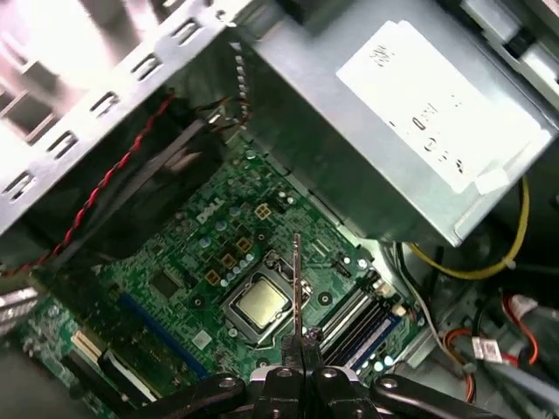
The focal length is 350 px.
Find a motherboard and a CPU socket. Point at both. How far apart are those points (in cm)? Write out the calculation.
Motherboard: at (169, 316), depth ≈ 28.4 cm
CPU socket: at (258, 305), depth ≈ 28.3 cm
Difference in the image plane ≈ 7.4 cm
Depth difference = 28.4 - 28.3 = 0.1 cm
Total distance = sqrt(difference in the image plane^2 + depth difference^2) = sqrt(7.4^2 + 0.1^2) = 7.4 cm
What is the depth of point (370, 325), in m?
0.283
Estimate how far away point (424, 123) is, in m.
0.158
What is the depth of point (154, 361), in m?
0.236
